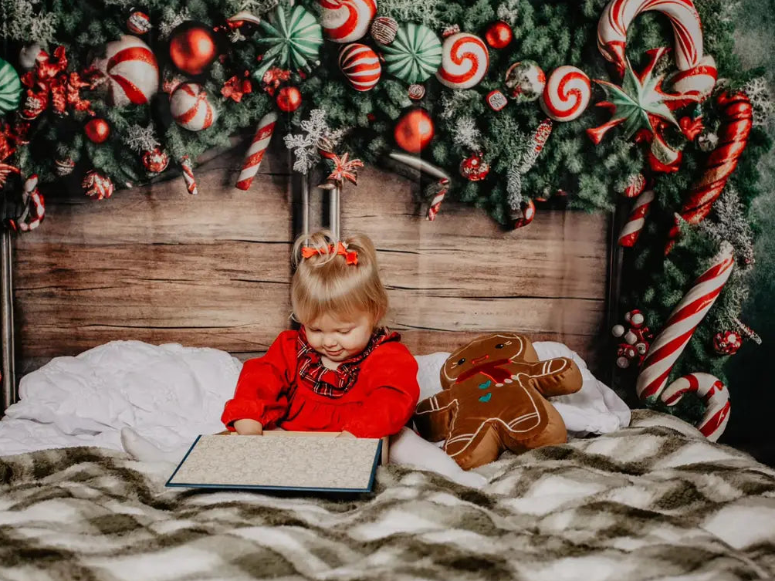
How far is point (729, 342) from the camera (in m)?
2.496
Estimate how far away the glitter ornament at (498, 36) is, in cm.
236.7
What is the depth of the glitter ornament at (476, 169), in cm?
244.3
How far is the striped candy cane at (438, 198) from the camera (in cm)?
249.2
